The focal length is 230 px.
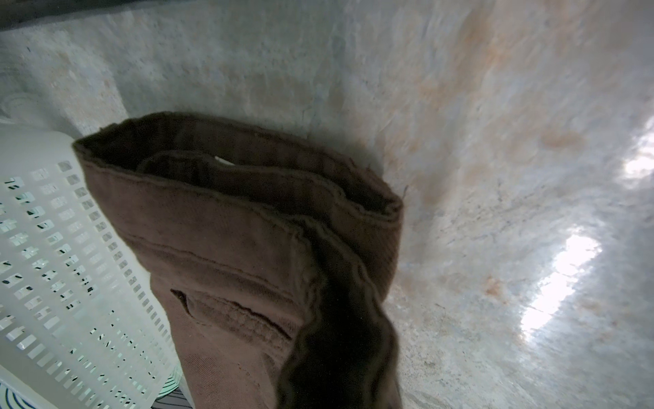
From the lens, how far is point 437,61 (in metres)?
0.068

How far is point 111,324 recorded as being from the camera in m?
0.212

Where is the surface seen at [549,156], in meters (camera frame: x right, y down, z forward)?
(0.062, -0.012, 0.066)

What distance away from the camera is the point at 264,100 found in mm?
99

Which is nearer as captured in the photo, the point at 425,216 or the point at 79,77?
the point at 425,216

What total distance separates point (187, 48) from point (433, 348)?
0.601 feet

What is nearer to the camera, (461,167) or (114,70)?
(461,167)

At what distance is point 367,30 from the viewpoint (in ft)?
0.236

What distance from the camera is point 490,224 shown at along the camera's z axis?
0.081 m

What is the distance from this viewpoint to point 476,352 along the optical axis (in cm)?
11.0

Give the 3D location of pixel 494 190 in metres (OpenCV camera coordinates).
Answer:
(0.053, -0.004, 0.076)

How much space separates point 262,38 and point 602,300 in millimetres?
148

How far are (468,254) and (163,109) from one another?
0.169 m

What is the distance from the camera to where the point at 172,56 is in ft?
0.361

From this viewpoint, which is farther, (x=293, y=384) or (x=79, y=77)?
(x=79, y=77)

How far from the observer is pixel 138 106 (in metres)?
0.138

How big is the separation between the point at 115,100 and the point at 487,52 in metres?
0.201

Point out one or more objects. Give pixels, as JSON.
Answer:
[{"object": "trousers", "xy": [240, 248]}]
